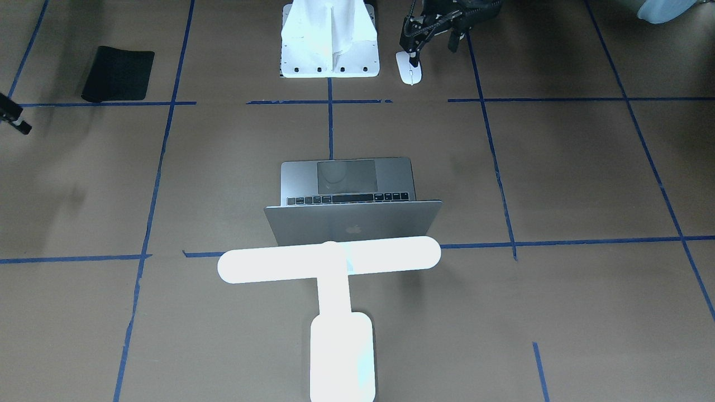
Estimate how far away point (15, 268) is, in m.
0.785
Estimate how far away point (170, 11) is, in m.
1.100
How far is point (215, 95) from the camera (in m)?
0.988
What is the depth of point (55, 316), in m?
0.755
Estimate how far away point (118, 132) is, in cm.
93.1
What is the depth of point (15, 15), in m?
1.067
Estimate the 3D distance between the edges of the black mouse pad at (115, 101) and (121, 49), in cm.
16.2
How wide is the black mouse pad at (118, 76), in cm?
13.8
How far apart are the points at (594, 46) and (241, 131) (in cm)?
103.1
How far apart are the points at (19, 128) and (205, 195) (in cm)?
35.3
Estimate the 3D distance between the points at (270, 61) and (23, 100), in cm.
61.5
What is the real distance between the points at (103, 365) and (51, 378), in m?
0.092
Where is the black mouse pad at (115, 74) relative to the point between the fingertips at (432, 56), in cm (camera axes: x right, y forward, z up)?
-77.8, 23.6, 4.3
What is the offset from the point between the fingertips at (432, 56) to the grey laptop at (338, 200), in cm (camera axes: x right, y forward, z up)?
-19.2, 11.0, -28.5
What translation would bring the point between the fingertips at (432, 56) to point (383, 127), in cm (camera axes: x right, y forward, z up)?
-8.3, 20.6, -10.1
